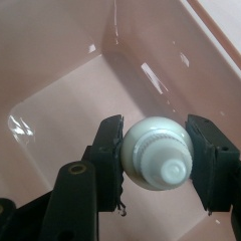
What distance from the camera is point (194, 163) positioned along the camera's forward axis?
0.088 metres

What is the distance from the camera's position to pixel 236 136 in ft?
0.489

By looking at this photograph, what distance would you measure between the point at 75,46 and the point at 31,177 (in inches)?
5.30

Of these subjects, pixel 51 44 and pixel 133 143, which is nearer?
pixel 133 143

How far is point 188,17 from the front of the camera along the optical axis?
0.406 ft

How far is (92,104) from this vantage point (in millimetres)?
235

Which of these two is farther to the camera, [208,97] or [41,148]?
[41,148]

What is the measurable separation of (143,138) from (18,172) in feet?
0.595

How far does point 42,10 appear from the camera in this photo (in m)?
0.146

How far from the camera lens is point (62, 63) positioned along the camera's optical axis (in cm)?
21.7

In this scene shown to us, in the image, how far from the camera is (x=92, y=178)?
0.065m

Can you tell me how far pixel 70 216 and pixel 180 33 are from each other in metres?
0.131

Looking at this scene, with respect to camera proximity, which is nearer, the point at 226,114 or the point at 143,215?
the point at 226,114

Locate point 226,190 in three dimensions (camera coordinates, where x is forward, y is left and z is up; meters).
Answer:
(0.073, -0.037, -0.024)

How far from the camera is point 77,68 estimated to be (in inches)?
9.47

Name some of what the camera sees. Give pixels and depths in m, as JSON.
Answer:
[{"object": "small white bottle", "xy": [155, 155], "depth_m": 0.074}]

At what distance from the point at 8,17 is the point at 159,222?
21.2 cm

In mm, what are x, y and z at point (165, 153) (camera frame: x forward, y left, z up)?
(72, -15, -11)
